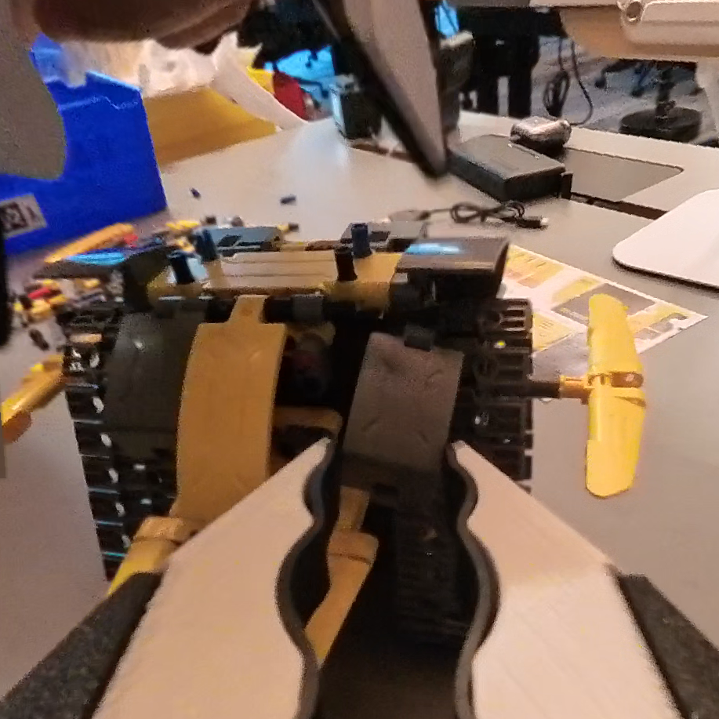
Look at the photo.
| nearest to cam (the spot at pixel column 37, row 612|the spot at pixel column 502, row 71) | spot at pixel column 37, row 612 |
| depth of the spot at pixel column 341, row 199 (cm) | 67.0 |
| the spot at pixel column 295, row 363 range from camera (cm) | 17.1 |
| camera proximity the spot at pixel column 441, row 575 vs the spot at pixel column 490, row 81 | spot at pixel column 441, row 575 |
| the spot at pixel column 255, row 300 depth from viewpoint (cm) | 17.3 |
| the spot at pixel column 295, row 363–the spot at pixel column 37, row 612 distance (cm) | 17.6 |
